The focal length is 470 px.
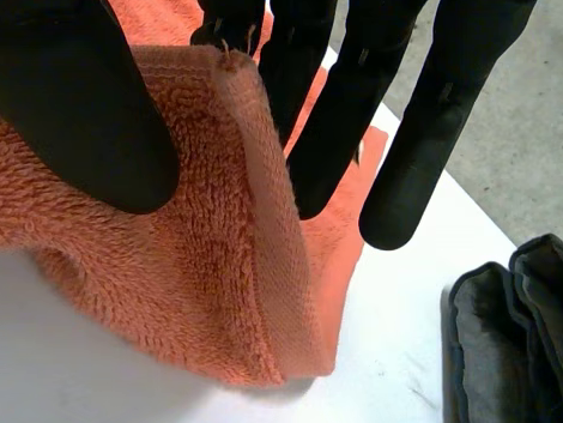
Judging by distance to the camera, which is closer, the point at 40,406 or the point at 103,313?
the point at 40,406

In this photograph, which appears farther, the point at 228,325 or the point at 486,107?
the point at 486,107

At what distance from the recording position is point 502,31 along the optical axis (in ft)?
0.353

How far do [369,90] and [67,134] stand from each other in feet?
0.274

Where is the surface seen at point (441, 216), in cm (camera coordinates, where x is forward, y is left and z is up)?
(41.7, -13.6, -0.5)

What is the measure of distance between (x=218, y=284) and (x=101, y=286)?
1.17 inches

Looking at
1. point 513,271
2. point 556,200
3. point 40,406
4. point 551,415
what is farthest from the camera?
point 556,200

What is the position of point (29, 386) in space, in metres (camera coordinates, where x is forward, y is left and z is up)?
(0.099, 0.056, -0.039)

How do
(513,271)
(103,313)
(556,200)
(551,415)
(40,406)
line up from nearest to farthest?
(40,406), (103,313), (551,415), (513,271), (556,200)

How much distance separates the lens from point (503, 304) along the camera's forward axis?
0.878 ft

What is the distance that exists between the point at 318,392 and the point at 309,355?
31mm

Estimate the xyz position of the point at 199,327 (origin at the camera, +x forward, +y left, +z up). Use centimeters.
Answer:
(12.5, 2.2, -3.1)

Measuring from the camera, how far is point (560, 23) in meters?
0.493

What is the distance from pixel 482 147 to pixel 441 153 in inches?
19.14

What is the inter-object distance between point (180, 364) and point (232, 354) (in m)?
0.015

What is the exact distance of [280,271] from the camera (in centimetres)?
11.8

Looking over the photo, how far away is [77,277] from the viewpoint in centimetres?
11.7

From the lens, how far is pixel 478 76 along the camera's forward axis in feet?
0.383

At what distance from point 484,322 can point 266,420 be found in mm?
170

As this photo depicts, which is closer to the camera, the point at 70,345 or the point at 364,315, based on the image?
the point at 70,345

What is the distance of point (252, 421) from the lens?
13.4cm

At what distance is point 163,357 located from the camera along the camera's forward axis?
0.126 meters

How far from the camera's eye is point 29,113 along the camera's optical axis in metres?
0.060
